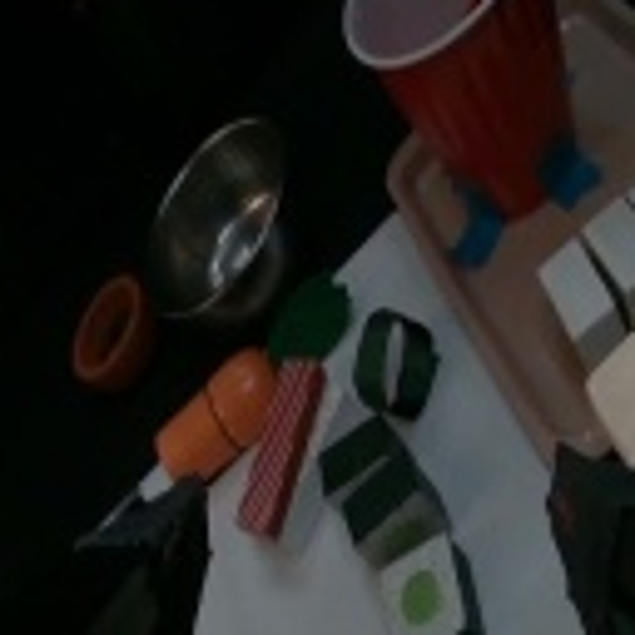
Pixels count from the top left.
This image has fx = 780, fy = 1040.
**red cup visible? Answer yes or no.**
yes

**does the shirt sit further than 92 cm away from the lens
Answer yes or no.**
not in view

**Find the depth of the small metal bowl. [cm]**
56.1

